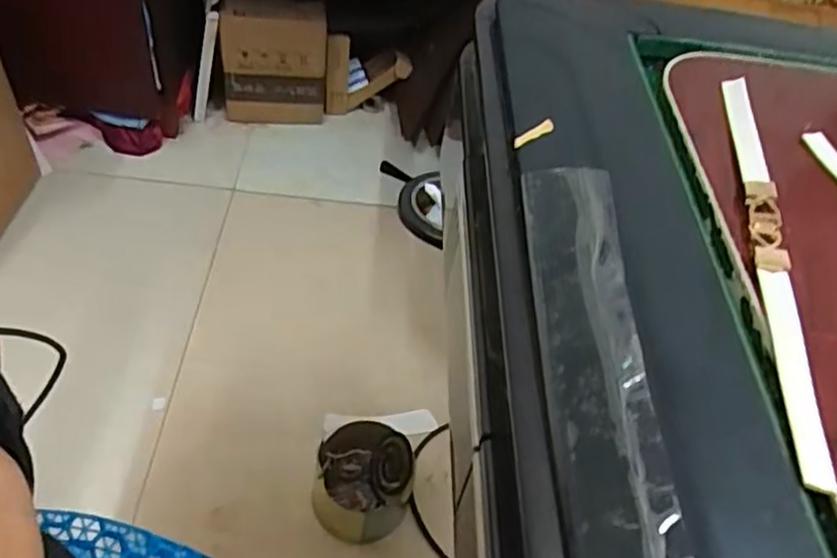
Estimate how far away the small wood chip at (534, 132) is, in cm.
29.1
